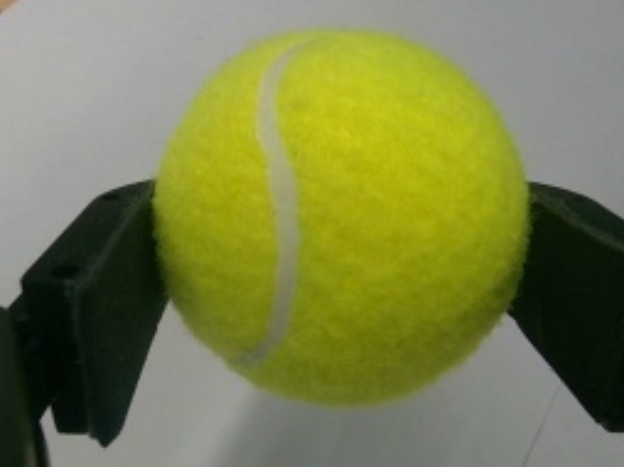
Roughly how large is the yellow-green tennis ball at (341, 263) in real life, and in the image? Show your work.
Physical size ≈ 6.5 cm
Edge pixels: (341, 33), (341, 404)
Size in the image = 404 - 33 = 371 px
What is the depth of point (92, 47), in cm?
25.5
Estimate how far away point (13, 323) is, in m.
0.08
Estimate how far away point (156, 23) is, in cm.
26.3
